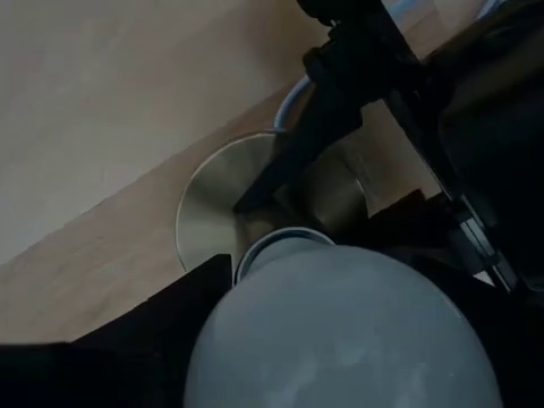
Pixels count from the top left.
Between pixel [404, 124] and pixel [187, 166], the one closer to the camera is pixel [404, 124].
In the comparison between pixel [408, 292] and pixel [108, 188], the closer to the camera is pixel [408, 292].
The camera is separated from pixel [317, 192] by 194 millimeters.
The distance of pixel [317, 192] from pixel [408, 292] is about 125 millimeters.
